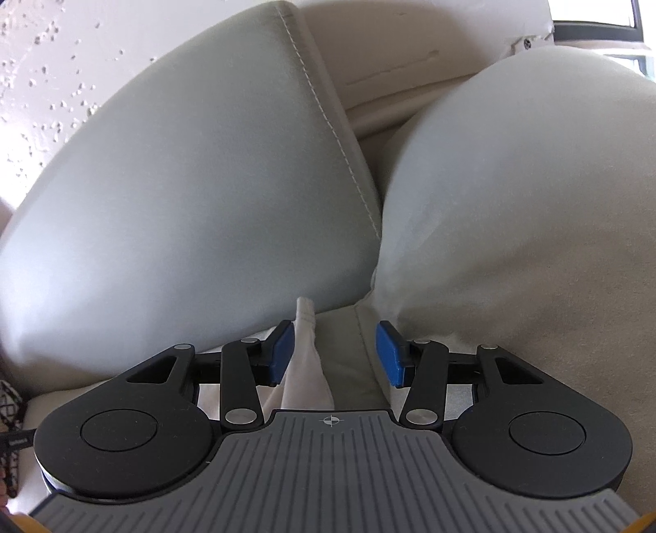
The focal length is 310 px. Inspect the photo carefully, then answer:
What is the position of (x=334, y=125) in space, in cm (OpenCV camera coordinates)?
(0.1, -9.7, 20.0)

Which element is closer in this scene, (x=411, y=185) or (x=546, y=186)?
(x=546, y=186)

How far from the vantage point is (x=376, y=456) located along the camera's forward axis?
0.048 meters

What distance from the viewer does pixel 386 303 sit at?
0.190m

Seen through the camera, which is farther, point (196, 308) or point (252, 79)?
point (196, 308)

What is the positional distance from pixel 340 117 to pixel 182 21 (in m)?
0.226

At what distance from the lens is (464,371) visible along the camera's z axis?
82mm

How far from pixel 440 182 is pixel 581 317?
11.5 cm

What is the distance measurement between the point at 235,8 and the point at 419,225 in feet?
0.941

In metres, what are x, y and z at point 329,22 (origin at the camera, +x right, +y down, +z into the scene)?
(-0.003, -0.245, 0.240)

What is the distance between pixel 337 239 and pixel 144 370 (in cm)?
17.0

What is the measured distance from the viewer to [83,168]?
0.205 metres

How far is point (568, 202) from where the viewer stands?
0.107m

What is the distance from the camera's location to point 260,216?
219mm

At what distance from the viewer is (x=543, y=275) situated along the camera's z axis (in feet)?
0.353

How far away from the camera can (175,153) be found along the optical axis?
0.664 feet

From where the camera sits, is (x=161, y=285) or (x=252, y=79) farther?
(x=161, y=285)

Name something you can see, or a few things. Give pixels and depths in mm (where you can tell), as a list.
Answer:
- pitted white wall (44, 78)
- bright window strip (594, 12)
- back cushions (184, 172): 207 mm
